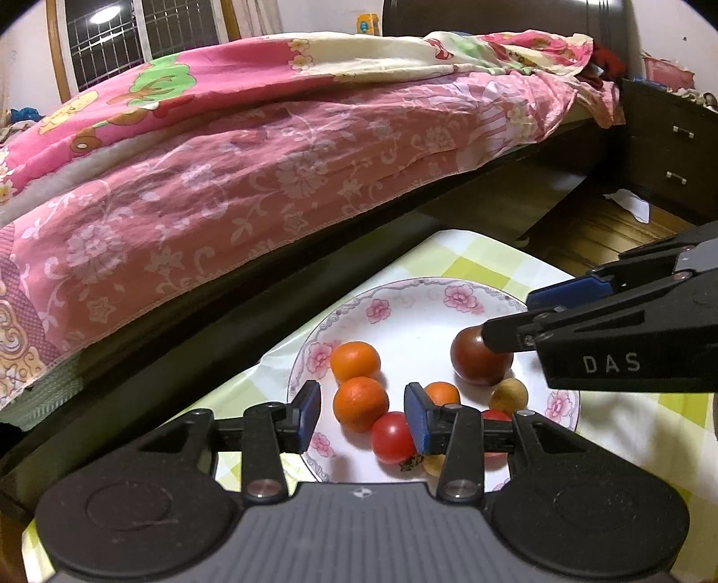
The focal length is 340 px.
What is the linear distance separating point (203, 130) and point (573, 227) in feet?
3.21

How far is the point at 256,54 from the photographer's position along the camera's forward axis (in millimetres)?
252

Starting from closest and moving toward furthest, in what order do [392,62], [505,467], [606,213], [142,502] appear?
[142,502], [505,467], [392,62], [606,213]

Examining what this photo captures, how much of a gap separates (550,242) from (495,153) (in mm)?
530

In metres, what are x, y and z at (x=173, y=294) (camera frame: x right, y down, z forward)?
(-0.130, -0.011, 0.204)

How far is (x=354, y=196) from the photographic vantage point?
0.908ft

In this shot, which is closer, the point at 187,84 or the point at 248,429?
the point at 248,429

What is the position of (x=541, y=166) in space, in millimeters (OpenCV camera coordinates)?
(312, -248, 476)

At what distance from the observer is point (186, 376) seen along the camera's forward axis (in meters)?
0.22

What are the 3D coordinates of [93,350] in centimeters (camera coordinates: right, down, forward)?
(-19.5, 2.9, 18.3)

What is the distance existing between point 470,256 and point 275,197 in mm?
193

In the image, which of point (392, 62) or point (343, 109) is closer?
point (343, 109)

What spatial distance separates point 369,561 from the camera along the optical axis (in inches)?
1.65

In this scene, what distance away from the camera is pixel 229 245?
21.9 centimetres

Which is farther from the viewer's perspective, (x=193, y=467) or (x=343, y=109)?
(x=343, y=109)

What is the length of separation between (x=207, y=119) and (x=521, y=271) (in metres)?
0.30

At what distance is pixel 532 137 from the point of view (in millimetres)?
408

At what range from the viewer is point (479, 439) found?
8.0 centimetres

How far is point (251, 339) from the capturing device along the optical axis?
0.815ft

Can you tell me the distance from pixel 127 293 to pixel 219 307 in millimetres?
71

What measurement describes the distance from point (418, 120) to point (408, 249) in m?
0.13

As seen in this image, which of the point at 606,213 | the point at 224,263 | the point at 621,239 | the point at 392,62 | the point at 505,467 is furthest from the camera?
the point at 606,213

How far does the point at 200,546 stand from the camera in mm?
40
